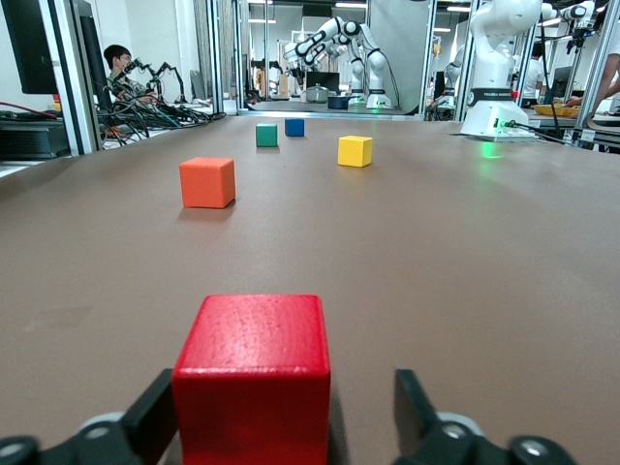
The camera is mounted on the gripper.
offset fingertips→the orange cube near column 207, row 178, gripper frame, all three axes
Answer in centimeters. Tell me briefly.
About 10.8 centimetres left, 10.4 centimetres up and 26.6 centimetres forward.

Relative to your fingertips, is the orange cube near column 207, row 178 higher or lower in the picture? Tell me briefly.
In the picture, the orange cube near column 207, row 178 appears higher than the fingertips.

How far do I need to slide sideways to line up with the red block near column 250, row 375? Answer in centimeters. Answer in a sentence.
It's 0.8 centimetres left.

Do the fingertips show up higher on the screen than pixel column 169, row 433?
Yes.

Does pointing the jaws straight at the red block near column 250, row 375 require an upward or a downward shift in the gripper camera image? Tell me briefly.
Up, as the camera sees it.

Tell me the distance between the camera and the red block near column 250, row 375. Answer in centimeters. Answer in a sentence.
It's roughly 11.2 centimetres from the lens.

